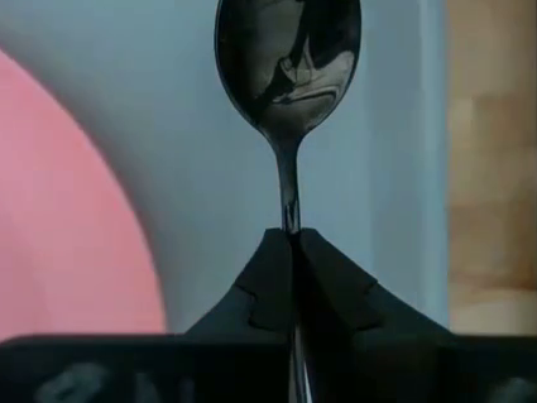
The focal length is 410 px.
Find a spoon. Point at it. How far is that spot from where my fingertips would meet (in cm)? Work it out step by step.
Where the fingertips would meet: pixel (294, 244), depth ≈ 10.9 cm
Spoon: pixel (288, 41), depth ≈ 9.6 cm
Forward = object depth - fingertip depth = 9.6 - 10.9 = -1.3 cm
Right of the fingertips ≈ -0.3 cm
Down from the fingertips ≈ -5.0 cm
Straight-line distance = sqrt(forward^2 + right^2 + down^2) = sqrt((-1.3)^2 + (-0.3)^2 + (-5.0)^2) = 5.2 cm
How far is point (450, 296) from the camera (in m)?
0.19
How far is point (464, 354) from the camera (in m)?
0.03
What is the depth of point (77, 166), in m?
0.14
